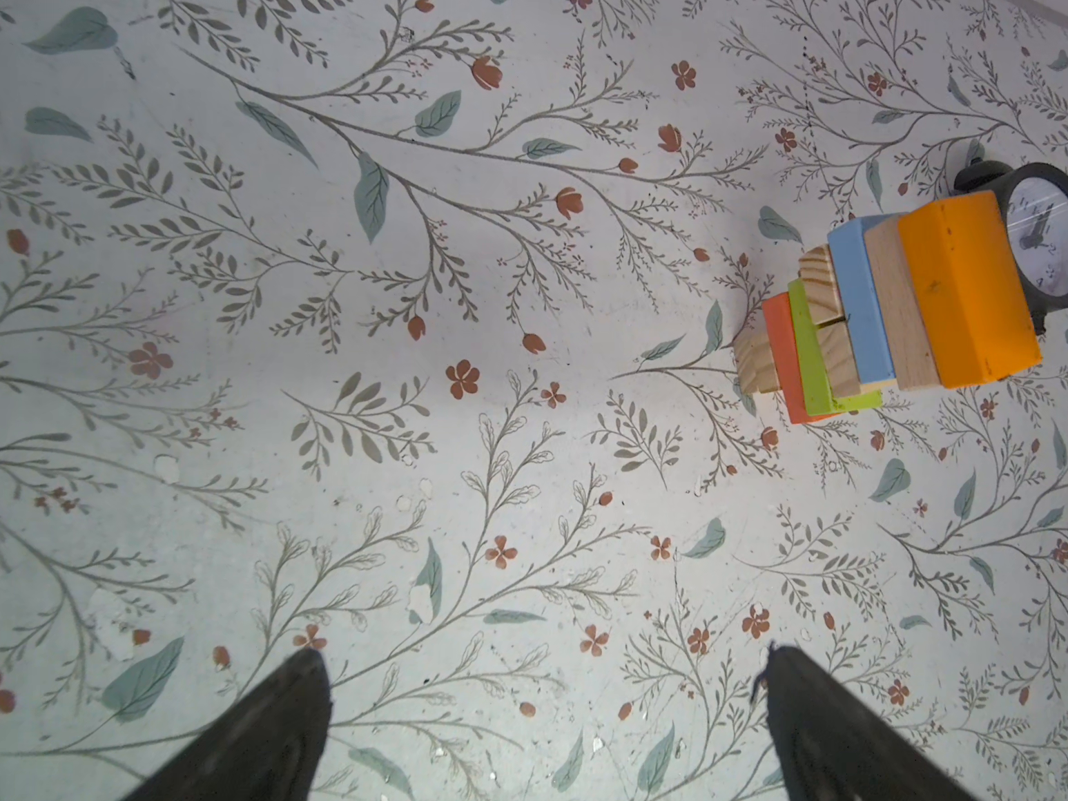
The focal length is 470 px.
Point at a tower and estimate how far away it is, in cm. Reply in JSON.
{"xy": [891, 316], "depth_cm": 17.5}
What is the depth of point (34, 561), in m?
0.179
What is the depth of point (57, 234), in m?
0.190
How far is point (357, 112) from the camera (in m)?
0.225
